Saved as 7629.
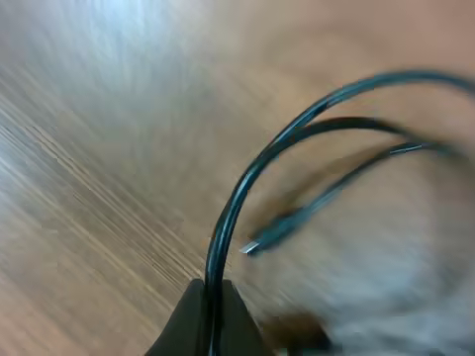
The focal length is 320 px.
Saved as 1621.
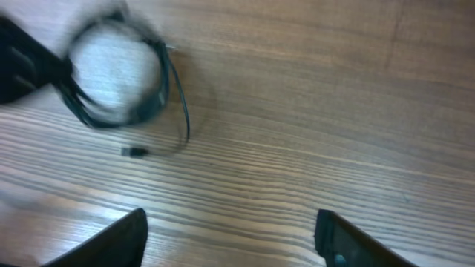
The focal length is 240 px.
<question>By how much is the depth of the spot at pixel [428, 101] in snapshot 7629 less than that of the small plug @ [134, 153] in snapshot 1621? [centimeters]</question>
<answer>20.8</answer>
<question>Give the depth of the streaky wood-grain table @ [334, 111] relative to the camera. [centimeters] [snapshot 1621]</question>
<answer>32.2</answer>
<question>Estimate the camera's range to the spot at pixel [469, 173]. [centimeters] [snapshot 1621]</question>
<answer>30.9</answer>
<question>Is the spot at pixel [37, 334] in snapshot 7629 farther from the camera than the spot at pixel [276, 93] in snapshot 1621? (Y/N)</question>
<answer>N</answer>
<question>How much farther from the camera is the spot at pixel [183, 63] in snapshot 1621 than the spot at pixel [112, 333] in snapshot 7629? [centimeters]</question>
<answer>19.4</answer>
